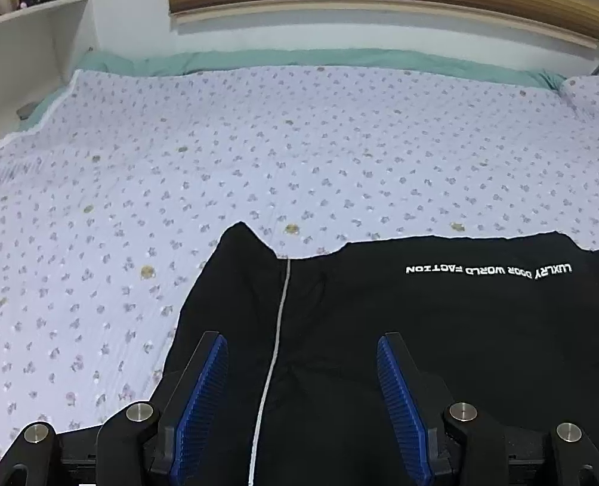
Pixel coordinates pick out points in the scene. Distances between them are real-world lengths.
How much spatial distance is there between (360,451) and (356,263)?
17.9 cm

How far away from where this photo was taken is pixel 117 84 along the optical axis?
90.2 centimetres

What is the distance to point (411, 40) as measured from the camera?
93.1 cm

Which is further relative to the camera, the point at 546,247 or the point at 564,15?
the point at 564,15

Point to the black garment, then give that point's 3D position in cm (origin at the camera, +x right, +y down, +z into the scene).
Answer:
(463,343), at (12.0, 7.4, 24.4)

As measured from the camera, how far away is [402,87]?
2.776 feet

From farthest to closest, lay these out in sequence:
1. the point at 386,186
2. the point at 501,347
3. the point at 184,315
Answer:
the point at 386,186
the point at 184,315
the point at 501,347

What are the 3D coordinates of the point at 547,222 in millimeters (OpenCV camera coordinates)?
(391, -33, 484)

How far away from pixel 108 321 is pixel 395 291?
0.306 meters

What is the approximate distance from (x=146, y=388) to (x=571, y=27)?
4.446 ft

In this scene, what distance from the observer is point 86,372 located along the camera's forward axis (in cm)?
31.5

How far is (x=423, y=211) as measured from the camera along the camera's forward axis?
515 millimetres

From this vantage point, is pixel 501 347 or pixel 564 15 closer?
pixel 501 347

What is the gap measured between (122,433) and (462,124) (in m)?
0.829

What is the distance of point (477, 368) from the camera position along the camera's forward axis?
0.228 meters

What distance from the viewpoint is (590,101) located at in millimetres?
719

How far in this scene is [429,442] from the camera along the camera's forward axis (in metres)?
0.068

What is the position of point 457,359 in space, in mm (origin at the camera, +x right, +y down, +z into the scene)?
(112, 83, 236)
